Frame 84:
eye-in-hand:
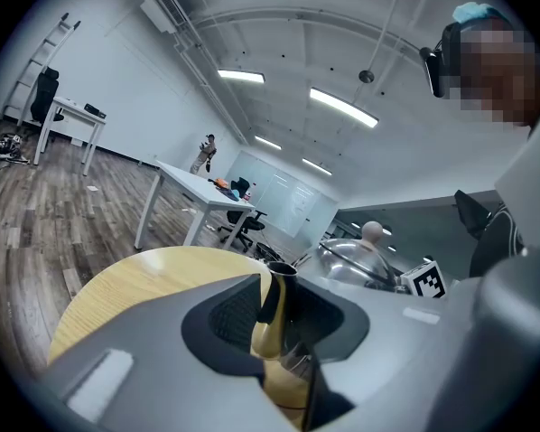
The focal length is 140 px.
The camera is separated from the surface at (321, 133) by 3.88m.
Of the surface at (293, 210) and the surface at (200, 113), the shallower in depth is the surface at (200, 113).
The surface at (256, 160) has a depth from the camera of 6.06m.
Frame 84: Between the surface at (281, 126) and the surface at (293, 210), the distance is 3.48m.
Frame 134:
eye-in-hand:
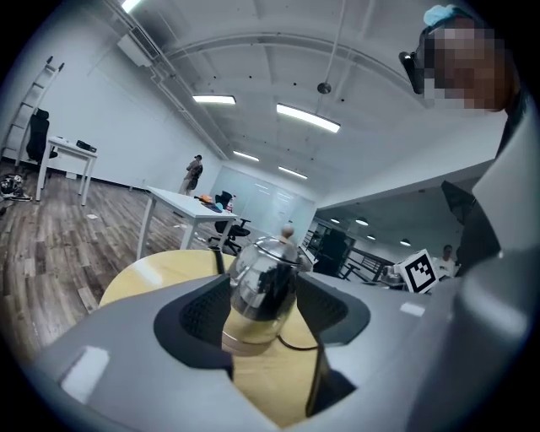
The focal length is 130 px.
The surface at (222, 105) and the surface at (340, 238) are 5.10m apart.
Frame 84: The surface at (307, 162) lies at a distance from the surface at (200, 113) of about 4.09m.
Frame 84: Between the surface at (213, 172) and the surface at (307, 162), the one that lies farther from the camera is the surface at (213, 172).
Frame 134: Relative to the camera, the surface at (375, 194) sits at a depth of 2.22m.
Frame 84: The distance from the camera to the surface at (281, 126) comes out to 4.74m.
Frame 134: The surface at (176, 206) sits 0.79m from the camera.
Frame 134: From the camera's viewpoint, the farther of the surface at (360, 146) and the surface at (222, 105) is the surface at (222, 105).
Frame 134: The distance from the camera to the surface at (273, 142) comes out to 4.80m.
